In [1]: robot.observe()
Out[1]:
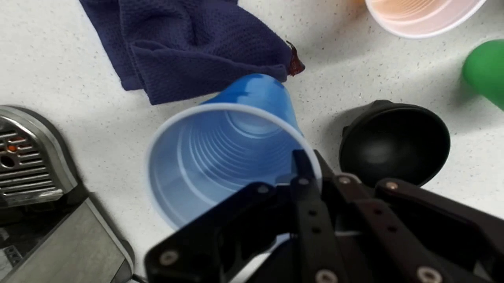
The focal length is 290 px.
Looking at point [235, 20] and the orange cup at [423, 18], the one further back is point [235, 20].
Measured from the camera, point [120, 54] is 13.7 in away.
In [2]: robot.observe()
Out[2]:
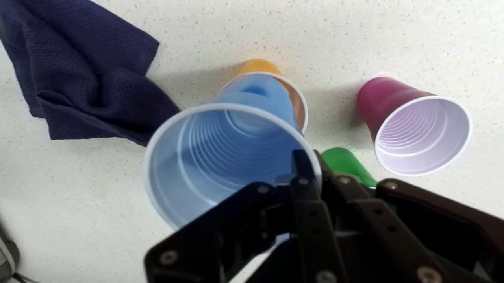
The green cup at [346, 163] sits 15.1 in from the camera.
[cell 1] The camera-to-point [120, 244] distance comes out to 19.2 in.
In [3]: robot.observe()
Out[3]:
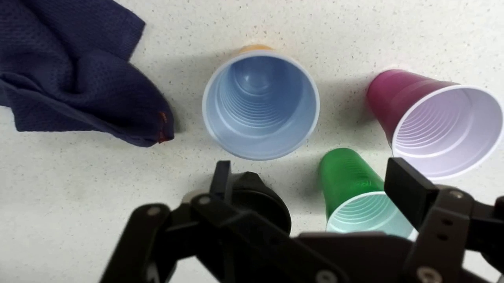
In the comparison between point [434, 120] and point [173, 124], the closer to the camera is point [434, 120].
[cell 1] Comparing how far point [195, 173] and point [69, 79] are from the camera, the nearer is point [195, 173].
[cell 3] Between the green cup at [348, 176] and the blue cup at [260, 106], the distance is 4.9 in.
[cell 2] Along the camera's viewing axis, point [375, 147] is 11.6 in out.
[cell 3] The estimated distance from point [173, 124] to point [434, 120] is 11.8 in.
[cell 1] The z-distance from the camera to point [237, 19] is 11.9 in.
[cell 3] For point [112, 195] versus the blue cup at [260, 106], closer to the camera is the blue cup at [260, 106].
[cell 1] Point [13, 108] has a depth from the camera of 15.0 in.
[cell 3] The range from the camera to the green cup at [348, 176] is 12.6 in.
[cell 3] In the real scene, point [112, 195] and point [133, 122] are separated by 6.1 in, point to point.
